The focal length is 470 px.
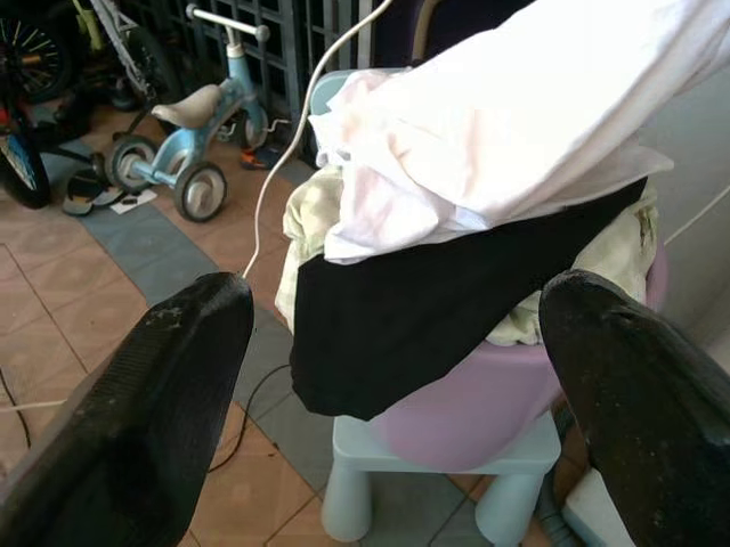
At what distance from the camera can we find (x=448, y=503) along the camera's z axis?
2.769 feet

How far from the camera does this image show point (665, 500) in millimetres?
63

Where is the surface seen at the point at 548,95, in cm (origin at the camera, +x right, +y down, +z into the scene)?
(10.3, -10.1, 26.2)

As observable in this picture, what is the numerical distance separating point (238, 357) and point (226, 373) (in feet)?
0.036

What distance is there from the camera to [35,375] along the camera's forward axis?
0.967m

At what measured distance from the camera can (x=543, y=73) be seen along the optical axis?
0.266 m

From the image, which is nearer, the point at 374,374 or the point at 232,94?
the point at 374,374

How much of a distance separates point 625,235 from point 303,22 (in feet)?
4.000

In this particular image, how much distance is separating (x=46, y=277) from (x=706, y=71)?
4.387 ft

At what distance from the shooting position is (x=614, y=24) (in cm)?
23.4

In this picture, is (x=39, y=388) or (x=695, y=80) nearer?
(x=695, y=80)

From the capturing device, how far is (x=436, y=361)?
32.3cm

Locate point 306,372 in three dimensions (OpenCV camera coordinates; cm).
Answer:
(-5.2, 8.4, 38.5)

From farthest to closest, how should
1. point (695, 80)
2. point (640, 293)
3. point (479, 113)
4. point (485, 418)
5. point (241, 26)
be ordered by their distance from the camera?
1. point (241, 26)
2. point (485, 418)
3. point (640, 293)
4. point (479, 113)
5. point (695, 80)

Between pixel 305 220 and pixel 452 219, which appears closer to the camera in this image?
pixel 452 219

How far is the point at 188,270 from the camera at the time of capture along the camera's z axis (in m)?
1.172

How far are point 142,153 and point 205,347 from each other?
1.462m

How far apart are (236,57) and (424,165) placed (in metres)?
1.258

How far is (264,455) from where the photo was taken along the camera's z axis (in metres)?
0.876

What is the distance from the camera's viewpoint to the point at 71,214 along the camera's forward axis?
1.292 m

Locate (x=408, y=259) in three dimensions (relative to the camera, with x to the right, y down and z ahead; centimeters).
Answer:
(2.9, -0.9, 33.0)

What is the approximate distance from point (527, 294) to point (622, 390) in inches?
9.82

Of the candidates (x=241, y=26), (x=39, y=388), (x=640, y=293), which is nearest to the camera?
(x=640, y=293)
